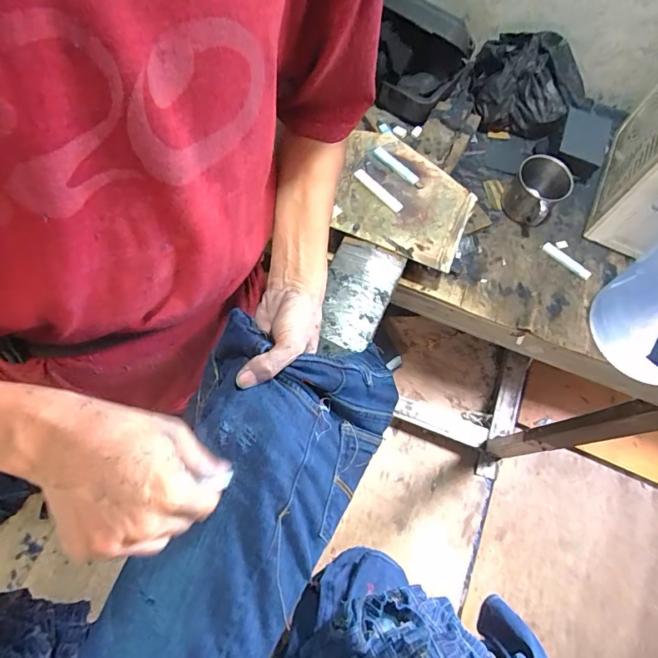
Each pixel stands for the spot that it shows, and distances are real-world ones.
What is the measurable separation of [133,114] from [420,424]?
132.3cm

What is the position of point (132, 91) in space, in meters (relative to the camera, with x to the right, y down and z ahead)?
(-0.095, -0.115, 0.204)

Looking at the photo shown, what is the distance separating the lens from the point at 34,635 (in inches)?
27.91

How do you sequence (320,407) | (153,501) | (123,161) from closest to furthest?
(123,161) < (153,501) < (320,407)

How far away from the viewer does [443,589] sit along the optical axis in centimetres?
123.7

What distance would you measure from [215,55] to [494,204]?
1.963 ft

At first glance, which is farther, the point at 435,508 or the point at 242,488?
the point at 435,508

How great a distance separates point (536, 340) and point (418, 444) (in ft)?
2.634

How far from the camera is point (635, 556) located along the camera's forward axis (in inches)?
52.30

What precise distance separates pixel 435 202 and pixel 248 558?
525 mm

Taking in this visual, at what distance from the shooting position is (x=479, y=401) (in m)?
1.398

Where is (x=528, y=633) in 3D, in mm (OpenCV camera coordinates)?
(477, 729, 1010)

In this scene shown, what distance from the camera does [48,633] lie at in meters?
0.719

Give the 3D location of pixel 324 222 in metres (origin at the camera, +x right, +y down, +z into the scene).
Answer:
(-0.004, -0.110, 0.436)

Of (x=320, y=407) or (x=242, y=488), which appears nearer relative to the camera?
(x=242, y=488)

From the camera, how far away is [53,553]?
1295 millimetres

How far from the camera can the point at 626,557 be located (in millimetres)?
1321

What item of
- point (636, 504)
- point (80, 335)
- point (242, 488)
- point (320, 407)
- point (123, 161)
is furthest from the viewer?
point (636, 504)

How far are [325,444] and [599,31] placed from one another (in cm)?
88.1

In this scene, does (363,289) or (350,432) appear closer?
(350,432)

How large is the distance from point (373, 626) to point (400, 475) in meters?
0.580

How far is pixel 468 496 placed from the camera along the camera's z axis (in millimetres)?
1330

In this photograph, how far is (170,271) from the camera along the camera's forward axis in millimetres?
314
